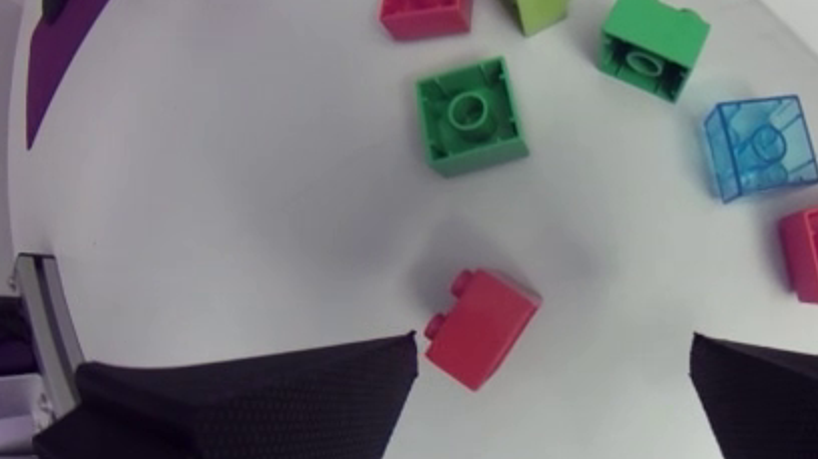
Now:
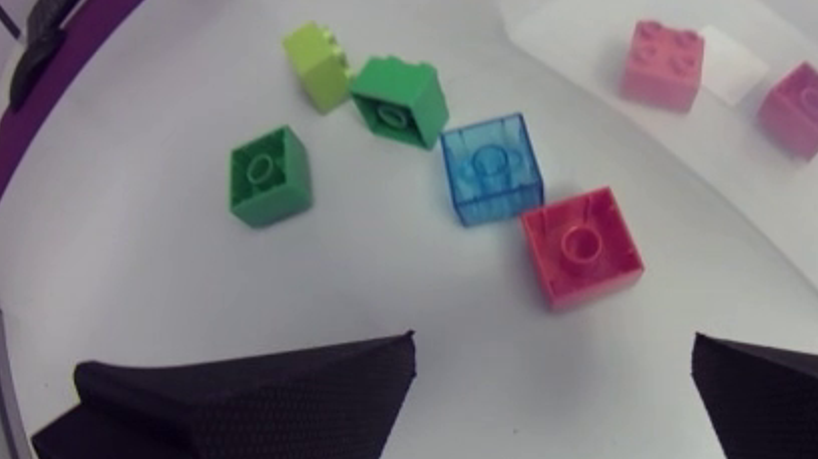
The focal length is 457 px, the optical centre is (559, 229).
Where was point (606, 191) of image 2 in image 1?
out of view
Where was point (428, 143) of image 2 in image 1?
[677, 96]
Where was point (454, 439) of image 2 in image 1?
[694, 417]
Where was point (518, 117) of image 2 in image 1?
[795, 98]
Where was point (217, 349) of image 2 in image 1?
[401, 324]
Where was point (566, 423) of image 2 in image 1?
hidden
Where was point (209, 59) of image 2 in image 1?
out of view
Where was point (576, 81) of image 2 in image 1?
[814, 48]
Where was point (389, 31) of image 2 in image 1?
out of view
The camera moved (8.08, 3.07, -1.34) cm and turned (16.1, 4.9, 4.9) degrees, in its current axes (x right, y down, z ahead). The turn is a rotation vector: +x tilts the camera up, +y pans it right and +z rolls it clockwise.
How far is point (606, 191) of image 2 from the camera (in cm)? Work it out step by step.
Same point in image 1: out of view, so can't triangulate
Estimated depth ≈ 15.3 cm
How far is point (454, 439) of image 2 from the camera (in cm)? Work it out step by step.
Same point in image 1: (694, 417)
Lens distortion: too large to triangulate
Estimated depth ≈ 14.3 cm
